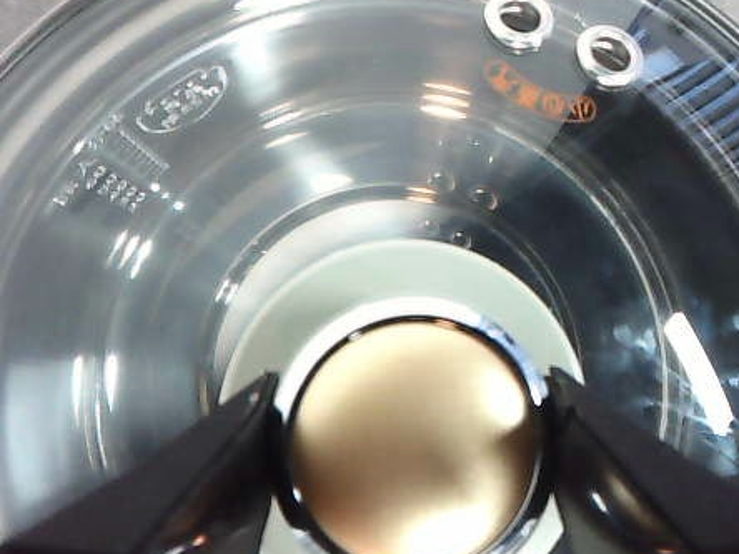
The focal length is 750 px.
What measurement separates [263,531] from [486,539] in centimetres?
4.0

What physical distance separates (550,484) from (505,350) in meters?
0.024

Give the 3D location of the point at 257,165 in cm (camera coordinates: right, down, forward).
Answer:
(-2.6, -2.6, 17.5)

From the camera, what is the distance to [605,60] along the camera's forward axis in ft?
0.619

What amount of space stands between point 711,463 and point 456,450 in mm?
38

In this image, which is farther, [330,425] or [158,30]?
[158,30]

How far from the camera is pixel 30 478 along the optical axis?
162 millimetres

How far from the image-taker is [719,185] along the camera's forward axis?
7.61 inches

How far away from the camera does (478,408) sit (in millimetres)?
118

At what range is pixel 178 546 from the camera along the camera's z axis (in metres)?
0.103

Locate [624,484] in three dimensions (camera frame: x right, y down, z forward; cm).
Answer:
(3.7, 3.0, 10.9)

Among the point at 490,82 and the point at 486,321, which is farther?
the point at 490,82

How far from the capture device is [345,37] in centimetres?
17.1

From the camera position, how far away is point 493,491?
11.8cm

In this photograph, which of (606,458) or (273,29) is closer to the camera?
(606,458)

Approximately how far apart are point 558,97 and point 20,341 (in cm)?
13.7

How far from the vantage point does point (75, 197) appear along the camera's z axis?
0.166m

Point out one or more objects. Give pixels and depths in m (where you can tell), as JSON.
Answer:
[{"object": "glass lid", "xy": [367, 93]}, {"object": "knob", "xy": [415, 453], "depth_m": 0.118}]
